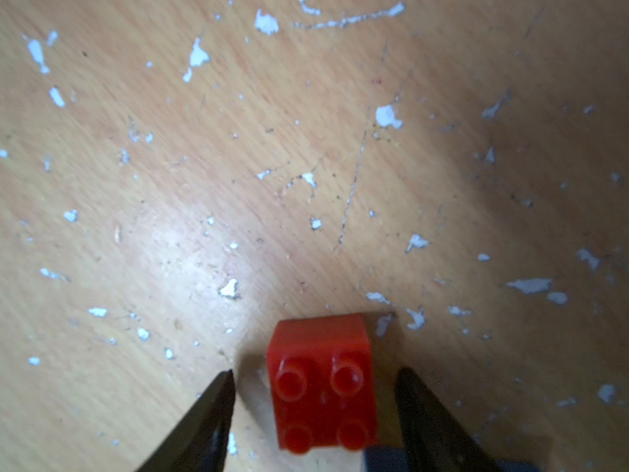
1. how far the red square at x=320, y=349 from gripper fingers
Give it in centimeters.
2.6 cm in a straight line.
